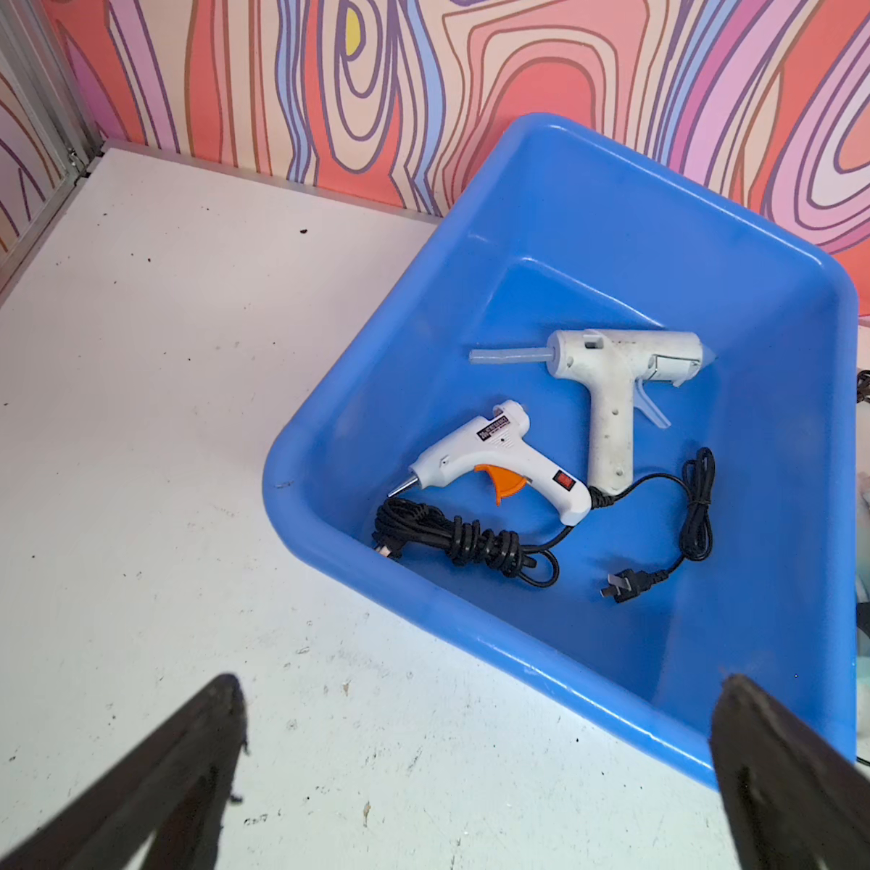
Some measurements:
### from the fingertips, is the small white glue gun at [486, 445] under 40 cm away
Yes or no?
Yes.

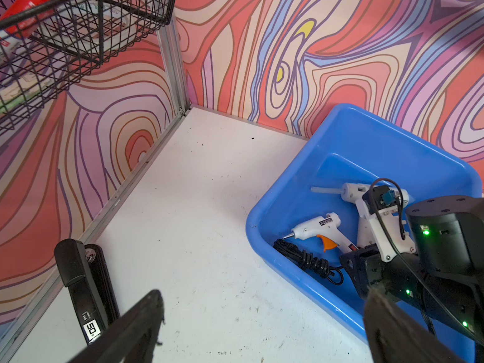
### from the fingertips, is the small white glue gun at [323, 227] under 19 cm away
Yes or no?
No.

